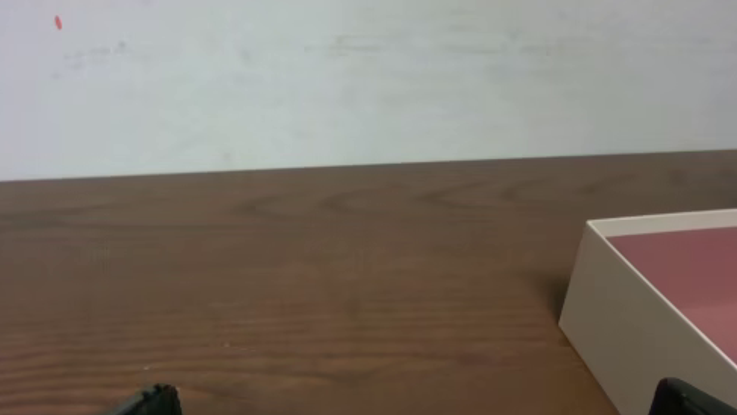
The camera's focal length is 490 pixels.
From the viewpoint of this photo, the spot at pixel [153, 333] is 35.6 centimetres away.
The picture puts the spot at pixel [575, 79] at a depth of 58.6 centimetres.
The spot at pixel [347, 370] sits 32.6 centimetres from the camera.
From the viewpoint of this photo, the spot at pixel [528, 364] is 32.8 centimetres away.
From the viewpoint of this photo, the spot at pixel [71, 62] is 51.3 centimetres away.
